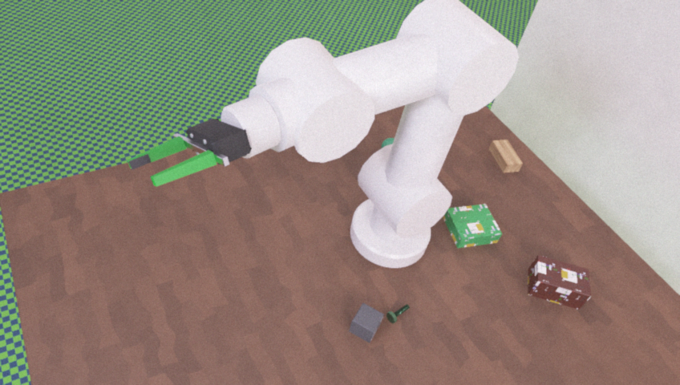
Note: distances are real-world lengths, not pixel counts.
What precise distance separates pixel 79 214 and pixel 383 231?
20.06 inches

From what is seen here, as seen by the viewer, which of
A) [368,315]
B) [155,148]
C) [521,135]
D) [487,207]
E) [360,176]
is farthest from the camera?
[521,135]

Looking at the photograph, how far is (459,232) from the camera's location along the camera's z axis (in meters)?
0.943

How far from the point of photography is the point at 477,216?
0.974 meters

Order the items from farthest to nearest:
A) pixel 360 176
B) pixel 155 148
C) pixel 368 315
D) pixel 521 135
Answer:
1. pixel 521 135
2. pixel 360 176
3. pixel 368 315
4. pixel 155 148

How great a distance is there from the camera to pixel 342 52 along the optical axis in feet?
7.928

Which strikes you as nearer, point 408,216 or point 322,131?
point 322,131

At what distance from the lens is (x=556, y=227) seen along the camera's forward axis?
1.023 m

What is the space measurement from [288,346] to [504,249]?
0.436m

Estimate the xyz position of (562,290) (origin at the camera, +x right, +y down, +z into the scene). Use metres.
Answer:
(0.367, 0.162, 0.876)

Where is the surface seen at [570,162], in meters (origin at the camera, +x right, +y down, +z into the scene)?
(0.560, -0.073, 1.291)

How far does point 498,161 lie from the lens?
1121 millimetres

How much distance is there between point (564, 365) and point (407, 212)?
34.6 cm

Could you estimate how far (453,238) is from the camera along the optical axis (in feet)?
3.165

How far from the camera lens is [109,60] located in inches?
84.51

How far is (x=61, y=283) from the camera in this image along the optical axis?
803mm

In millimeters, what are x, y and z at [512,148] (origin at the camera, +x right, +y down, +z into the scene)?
(366, -93, 1127)

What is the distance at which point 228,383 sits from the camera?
73.7 cm

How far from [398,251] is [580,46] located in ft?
2.215

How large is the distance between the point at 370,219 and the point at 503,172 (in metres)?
0.360

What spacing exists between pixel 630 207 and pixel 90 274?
1095 mm

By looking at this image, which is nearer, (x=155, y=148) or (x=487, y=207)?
(x=155, y=148)
